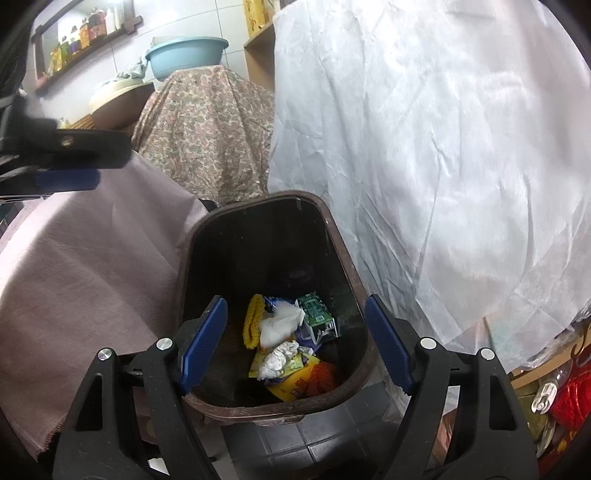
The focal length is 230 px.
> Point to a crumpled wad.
x=279, y=360
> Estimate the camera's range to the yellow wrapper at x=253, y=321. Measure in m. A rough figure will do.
0.41 metres.
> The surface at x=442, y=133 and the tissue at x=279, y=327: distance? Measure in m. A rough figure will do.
0.38 metres.
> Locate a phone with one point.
Not in frame.
